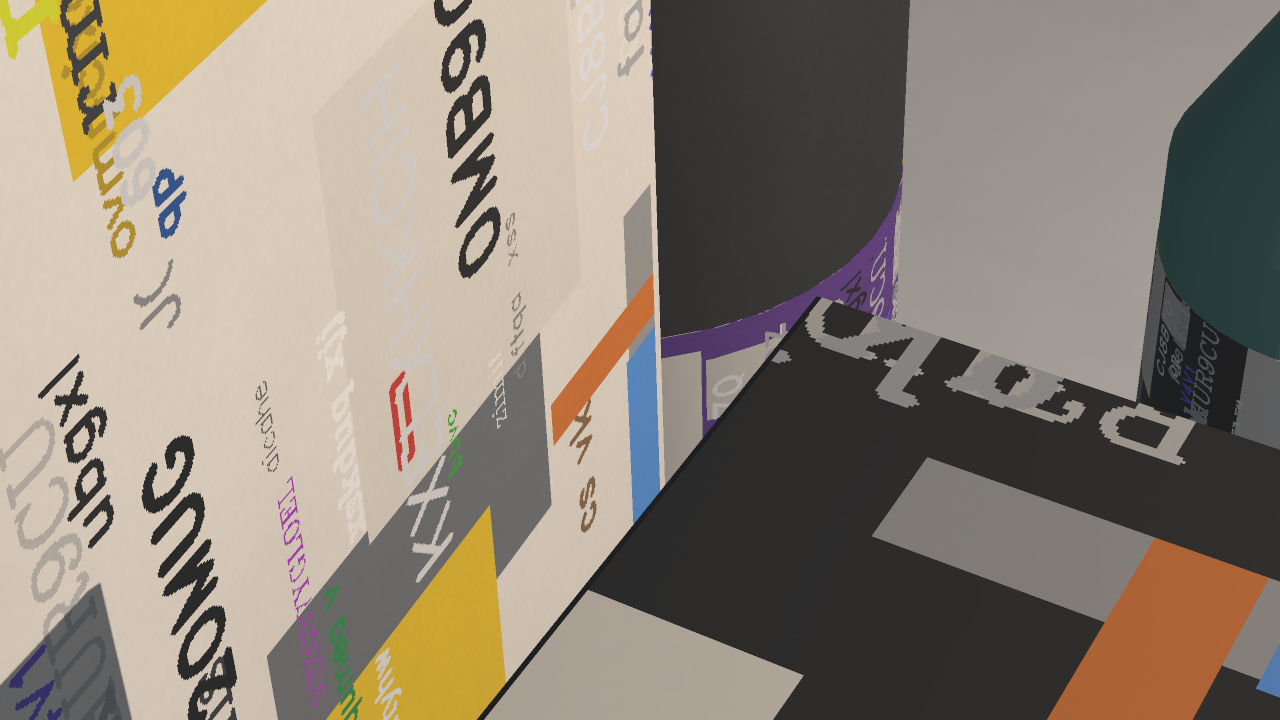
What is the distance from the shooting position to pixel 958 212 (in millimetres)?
640

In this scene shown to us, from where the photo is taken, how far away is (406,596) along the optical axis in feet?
0.812

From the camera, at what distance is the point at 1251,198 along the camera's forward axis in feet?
1.395

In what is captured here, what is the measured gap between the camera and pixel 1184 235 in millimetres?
440

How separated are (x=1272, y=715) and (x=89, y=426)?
0.086 m

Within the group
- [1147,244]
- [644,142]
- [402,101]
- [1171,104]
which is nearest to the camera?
[402,101]

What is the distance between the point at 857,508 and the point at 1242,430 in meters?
0.297

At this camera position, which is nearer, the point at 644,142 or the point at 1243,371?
the point at 644,142

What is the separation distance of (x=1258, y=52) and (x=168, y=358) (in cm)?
27.5

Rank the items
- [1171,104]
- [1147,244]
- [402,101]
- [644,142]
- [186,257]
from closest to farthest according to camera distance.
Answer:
[186,257] < [402,101] < [644,142] < [1147,244] < [1171,104]

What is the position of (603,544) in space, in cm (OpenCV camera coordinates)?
(-0.4, 2.0, 29.1)

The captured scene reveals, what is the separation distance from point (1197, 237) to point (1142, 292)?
18.2cm

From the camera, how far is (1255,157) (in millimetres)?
425

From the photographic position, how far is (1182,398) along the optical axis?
456mm

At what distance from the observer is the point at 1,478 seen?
18.1 centimetres

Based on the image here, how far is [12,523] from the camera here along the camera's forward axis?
7.23 inches

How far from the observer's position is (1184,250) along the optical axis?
441 millimetres

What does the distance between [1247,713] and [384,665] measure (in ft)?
0.372

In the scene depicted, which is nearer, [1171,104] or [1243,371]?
[1243,371]

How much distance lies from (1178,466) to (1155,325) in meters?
0.301

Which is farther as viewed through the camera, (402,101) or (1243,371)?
(1243,371)

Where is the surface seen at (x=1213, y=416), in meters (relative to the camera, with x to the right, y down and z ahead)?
(0.098, 0.010, 0.450)

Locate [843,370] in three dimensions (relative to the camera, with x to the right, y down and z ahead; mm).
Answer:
(13, 1, 174)
